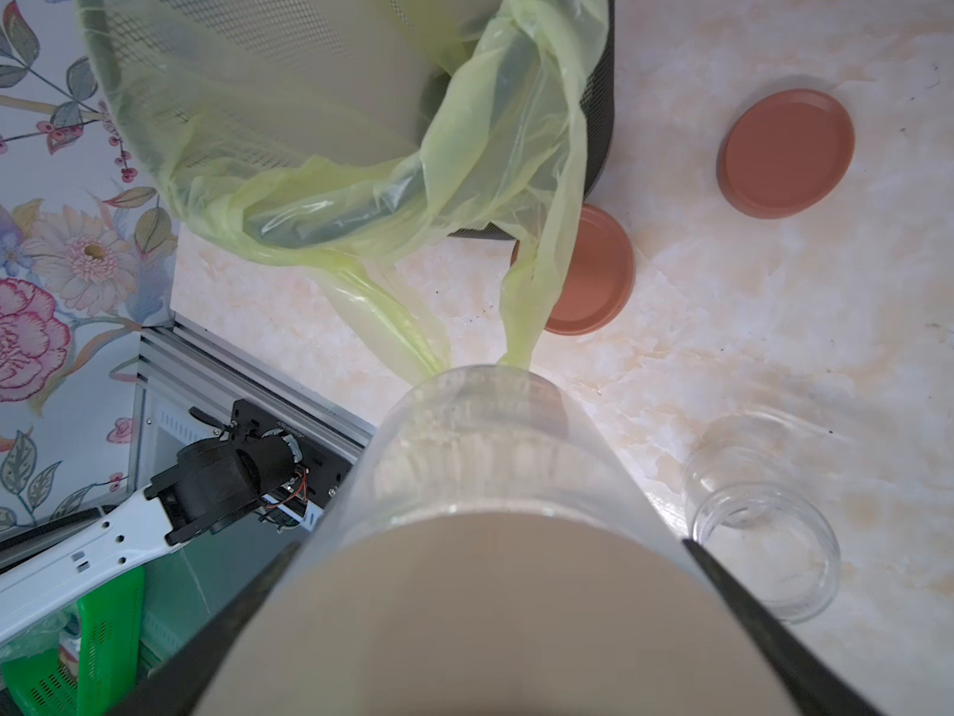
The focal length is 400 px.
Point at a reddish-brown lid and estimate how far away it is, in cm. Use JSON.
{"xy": [787, 150], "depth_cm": 29.2}
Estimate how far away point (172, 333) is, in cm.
61.1
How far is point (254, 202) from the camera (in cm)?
15.3
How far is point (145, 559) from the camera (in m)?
0.378
